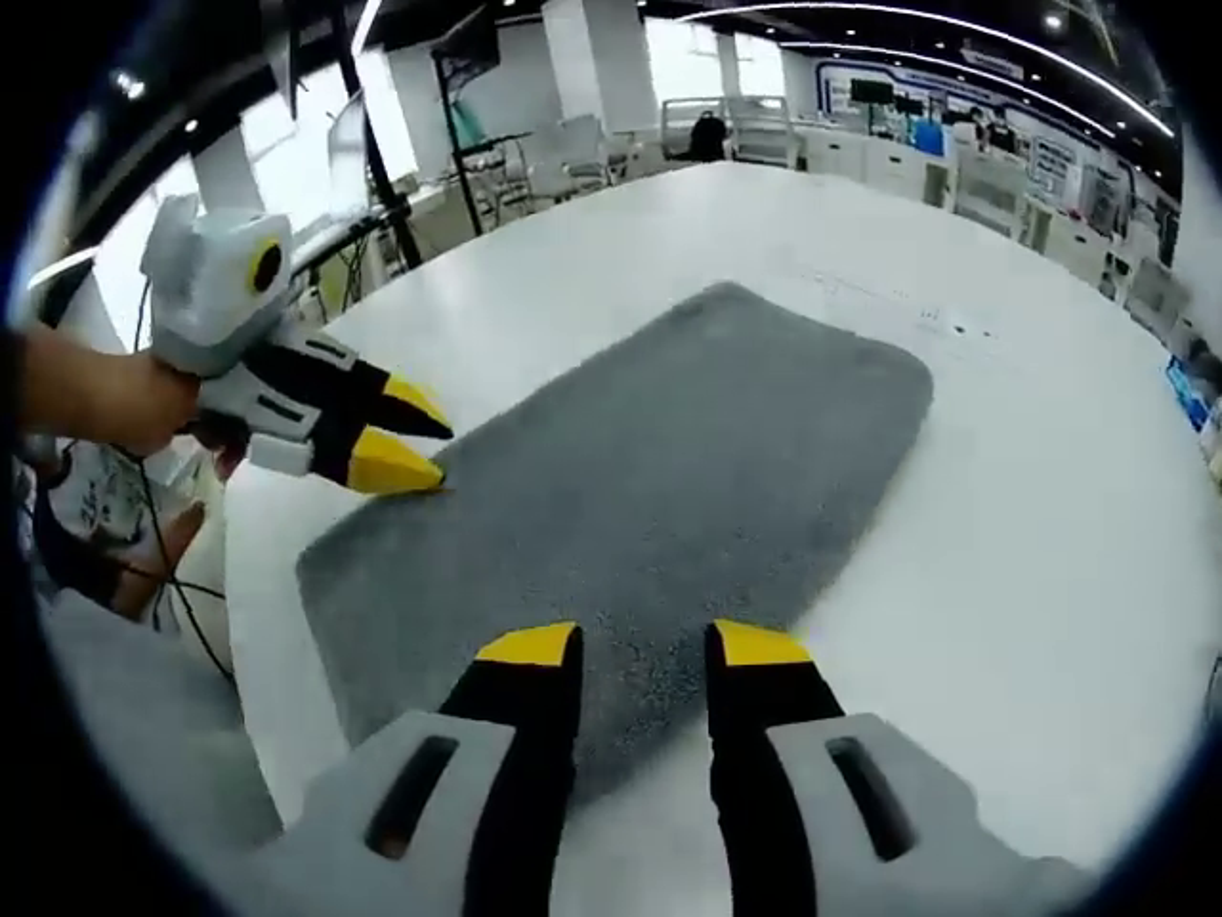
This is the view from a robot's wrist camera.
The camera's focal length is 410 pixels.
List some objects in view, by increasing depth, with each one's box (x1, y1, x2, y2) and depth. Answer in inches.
- white cabinet: [865, 138, 941, 201], 60.7 in
- white cabinet: [798, 128, 865, 181], 71.2 in
- white chair: [727, 96, 798, 170], 77.1 in
- white chair: [661, 97, 729, 159], 86.1 in
- white chair: [559, 115, 609, 191], 103.6 in

